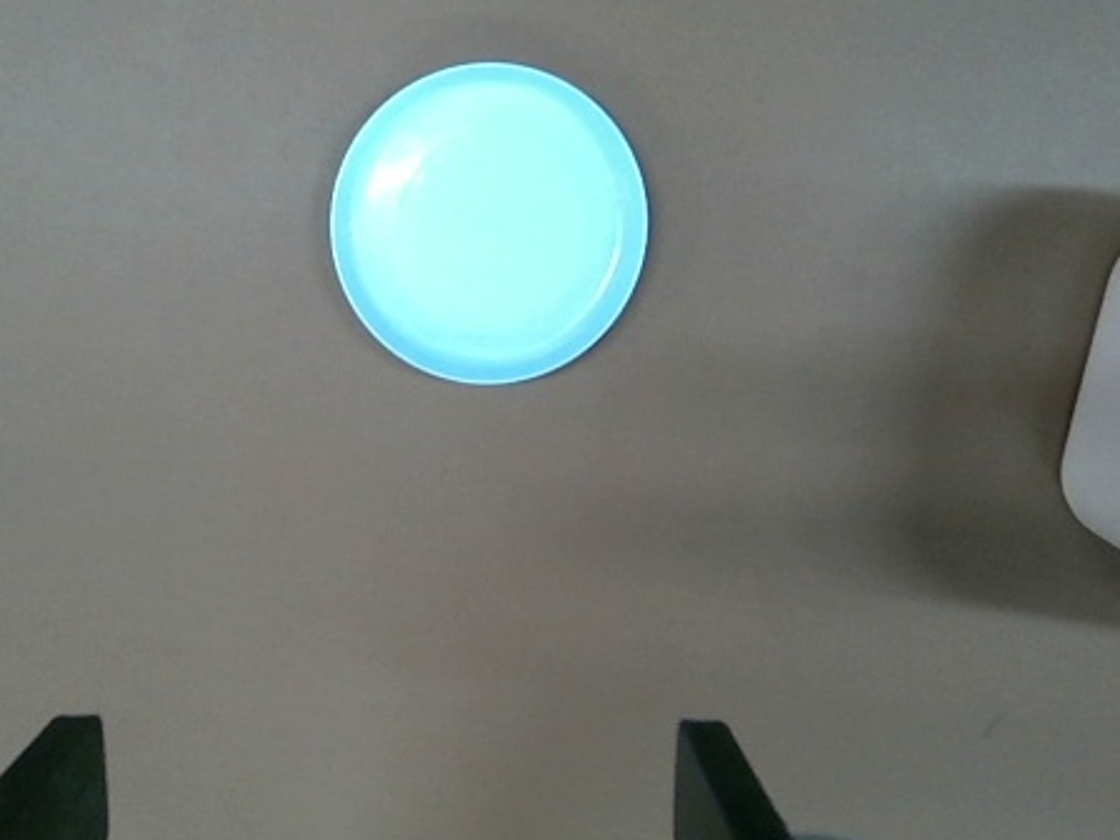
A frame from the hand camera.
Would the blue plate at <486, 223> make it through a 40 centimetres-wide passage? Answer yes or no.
Yes
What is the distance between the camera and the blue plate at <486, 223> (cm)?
57.8 centimetres
